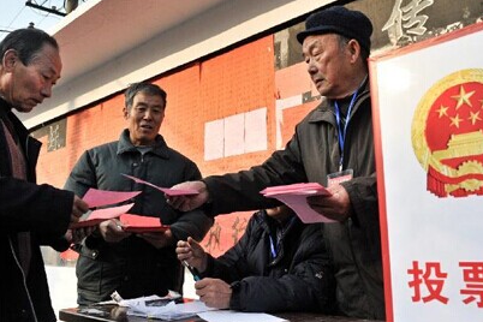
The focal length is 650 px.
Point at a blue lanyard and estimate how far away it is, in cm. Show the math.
Location: (345, 126)
Edge pixels: (339, 171), (358, 87)
Size in the image = √((358 - 339)² + (171 - 87)²) = 86 px
Physical size ≈ 27.2 cm
Depth = focal length × physical size / size in the image = 650 × 27.2 / 86 = 205.6 cm
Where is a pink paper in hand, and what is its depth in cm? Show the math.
Location: (164, 189)
Edge pixels: (121, 174), (197, 194)
Size in the image = √((197 - 121)² + (194 - 174)²) = 79 px
Physical size ≈ 25.7 cm
Depth = focal length × physical size / size in the image = 650 × 25.7 / 79 = 211.5 cm
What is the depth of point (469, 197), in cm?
122.7
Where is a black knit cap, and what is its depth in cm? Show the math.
Location: (339, 25)
Edge pixels: (305, 22), (373, 29)
Size in the image = √((373 - 305)² + (29 - 22)²) = 68 px
Physical size ≈ 22.5 cm
Depth = focal length × physical size / size in the image = 650 × 22.5 / 68 = 215.1 cm
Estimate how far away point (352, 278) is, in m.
1.919
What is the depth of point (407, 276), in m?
1.274
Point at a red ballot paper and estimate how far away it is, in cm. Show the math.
Location: (101, 215)
Edge pixels: (70, 226), (132, 206)
Size in the image = √((132 - 70)² + (226 - 206)²) = 65 px
Physical size ≈ 19.9 cm
Depth = focal length × physical size / size in the image = 650 × 19.9 / 65 = 199.0 cm
